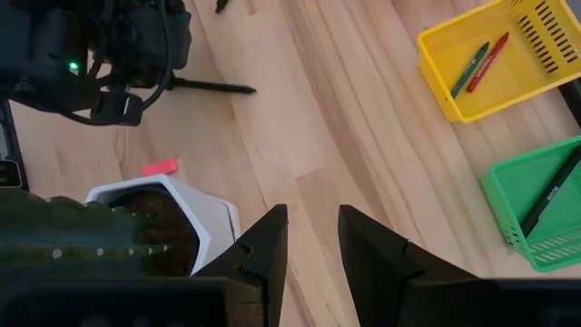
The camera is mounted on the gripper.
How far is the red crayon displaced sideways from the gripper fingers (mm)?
right 257
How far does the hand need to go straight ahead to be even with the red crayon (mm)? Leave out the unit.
299
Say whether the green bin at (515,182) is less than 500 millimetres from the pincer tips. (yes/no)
yes
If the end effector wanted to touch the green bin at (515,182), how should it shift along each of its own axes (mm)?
right 259, down 85, forward 222
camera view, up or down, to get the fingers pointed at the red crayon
up
